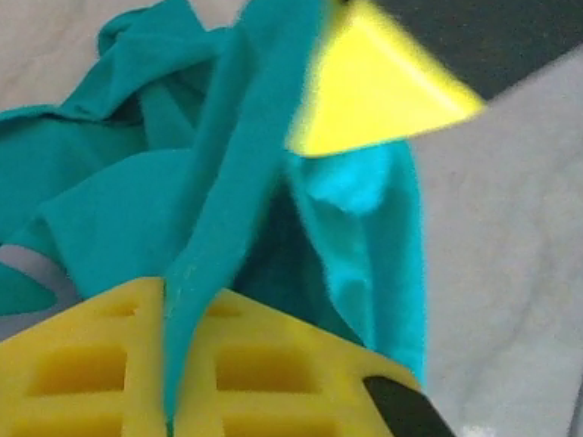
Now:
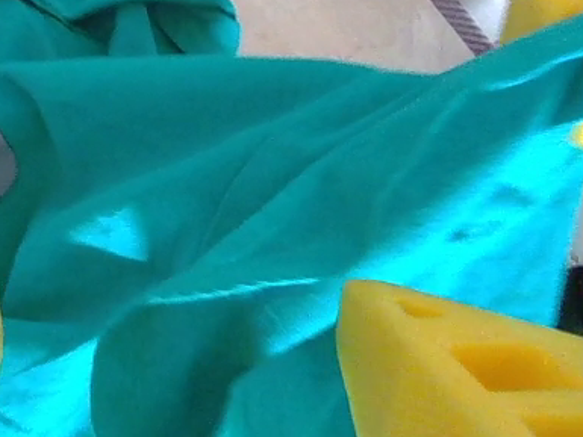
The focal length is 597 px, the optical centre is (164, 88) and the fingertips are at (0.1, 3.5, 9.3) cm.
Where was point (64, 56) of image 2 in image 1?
[107, 156]
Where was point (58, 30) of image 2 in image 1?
[95, 134]
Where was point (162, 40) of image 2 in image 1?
[194, 101]
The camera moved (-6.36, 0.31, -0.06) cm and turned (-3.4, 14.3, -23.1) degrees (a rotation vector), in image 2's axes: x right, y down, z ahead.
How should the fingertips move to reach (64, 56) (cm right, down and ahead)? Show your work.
Same point in image 1: (107, 156)
Lens distortion: small
With the camera's turn undone = (107, 156) rotated by (3.4, -14.3, 23.1) degrees = (-63, 64)
Shift in x = -63 - 64 = -127 px
Pixels from centre = -63 - 164 = -227 px
Depth = (focal length * move right - pixels from centre * move ahead) / shift = (597 * (-6.36) - (-227) * (-0.06)) / (-127) = (-3796.92 - 13.62) / (-127) = -3810.54 / (-127) = 30.0 cm
Right of the camera = (x - centre x) * depth / focal length = (64 - 164) * 30.0 / 597 = -5.0 cm
Down from the camera = (y - centre y) * depth / focal length = (56 - 88) * 30.0 / 597 = -1.6 cm
Offset = (right, down, depth) - fingertips = (-5.0, -1.6, 30.0) - (0.1, 3.5, 9.3) = (-5.1, -5.1, 20.7) cm
Would the fingertips close on that exact spot? no
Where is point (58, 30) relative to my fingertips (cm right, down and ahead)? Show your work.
Same point in image 1: (95, 134)
Lens distortion: small
With the camera's turn undone = (95, 134) rotated by (3.4, -14.3, 23.1) degrees = (-66, 37)
Shift in x = -66 - 58 = -124 px
Pixels from centre = -66 - 164 = -230 px
Depth = (focal length * move right - pixels from centre * move ahead) / shift = (597 * (-6.36) - (-230) * (-0.06)) / (-124) = (-3796.92 - 13.8) / (-124) = -3810.72 / (-124) = 30.7 cm
Right of the camera = (x - centre x) * depth / focal length = (58 - 164) * 30.7 / 597 = -5.5 cm
Down from the camera = (y - centre y) * depth / focal length = (30 - 88) * 30.7 / 597 = -3.0 cm
Offset = (right, down, depth) - fingertips = (-5.5, -3.0, 30.7) - (0.1, 3.5, 9.3) = (-5.6, -6.5, 21.4) cm
Would the fingertips close on that exact spot? no
